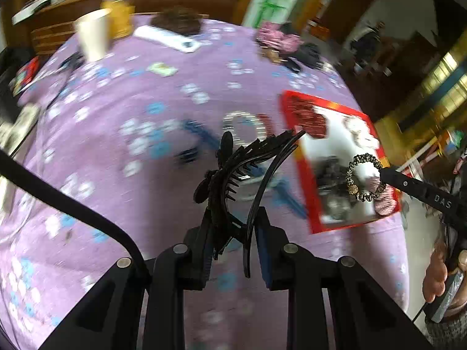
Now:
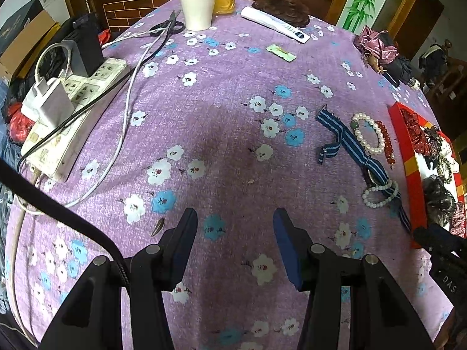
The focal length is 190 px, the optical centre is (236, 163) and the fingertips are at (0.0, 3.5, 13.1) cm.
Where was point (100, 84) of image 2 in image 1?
[20, 132]
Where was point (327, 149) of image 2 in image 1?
[186, 154]
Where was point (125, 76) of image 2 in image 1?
[37, 121]
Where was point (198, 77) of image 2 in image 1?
[89, 110]
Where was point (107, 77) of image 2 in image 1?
[26, 123]
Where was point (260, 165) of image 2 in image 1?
[130, 179]
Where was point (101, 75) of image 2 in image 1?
[21, 122]
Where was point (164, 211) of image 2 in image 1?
[70, 225]
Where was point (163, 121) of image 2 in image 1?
[63, 155]
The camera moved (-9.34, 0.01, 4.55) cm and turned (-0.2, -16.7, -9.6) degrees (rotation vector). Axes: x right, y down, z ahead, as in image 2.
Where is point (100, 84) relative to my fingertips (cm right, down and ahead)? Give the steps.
Same point in image 1: (20, 132)
Lens distortion: too large to triangulate
Depth ≈ 18.3 cm
Right of the camera ≈ -17.6 cm
Down from the camera ≈ -10.3 cm
Offset = (right, down, depth) - fingertips = (-17.6, -10.3, 18.3) - (0.0, 3.5, 13.1) = (-17.6, -13.8, 5.2) cm
Between the fingers? no
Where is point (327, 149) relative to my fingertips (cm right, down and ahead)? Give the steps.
Same point in image 1: (186, 154)
Lens distortion: too large to triangulate
Depth ≈ 19.0 cm
Right of the camera ≈ 10.1 cm
Down from the camera ≈ -1.6 cm
Offset = (right, down, depth) - fingertips = (10.1, -1.6, 19.0) - (0.0, 3.5, 13.1) = (10.1, -5.1, 5.9) cm
Between the fingers? no
